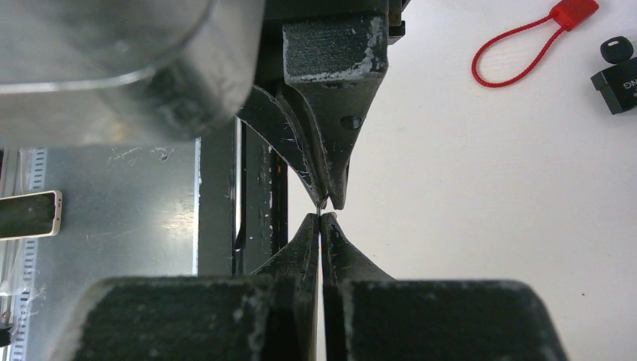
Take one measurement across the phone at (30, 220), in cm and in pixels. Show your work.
Actual span: about 7.9 cm
Edges: (28, 194), (32, 237)
Apparent span = sqrt((32 - 28)^2 + (237 - 194)^2) = 43 px
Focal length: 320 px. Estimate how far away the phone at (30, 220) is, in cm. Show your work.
Distance = focal length * actual span / apparent span = 320 * 7.9 / 43 = 58.8 cm
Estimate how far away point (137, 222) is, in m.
0.52
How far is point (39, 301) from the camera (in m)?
0.56
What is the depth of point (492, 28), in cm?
40.0
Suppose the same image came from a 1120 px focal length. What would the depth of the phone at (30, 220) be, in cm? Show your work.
Distance = focal length * actual span / apparent span = 1120 * 7.9 / 43 = 205.8 cm
